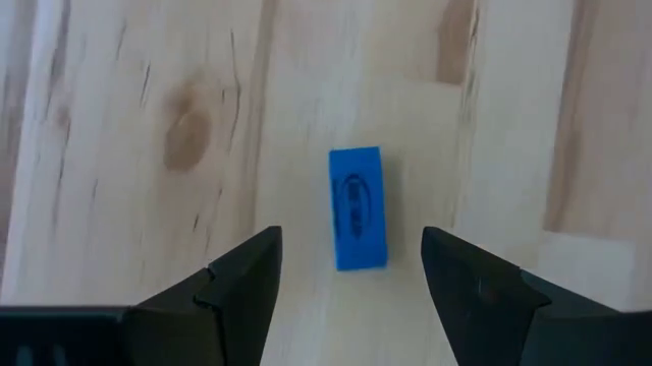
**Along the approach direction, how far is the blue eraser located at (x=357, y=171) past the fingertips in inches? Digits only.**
1.3

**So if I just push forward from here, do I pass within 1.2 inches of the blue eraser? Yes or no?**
yes

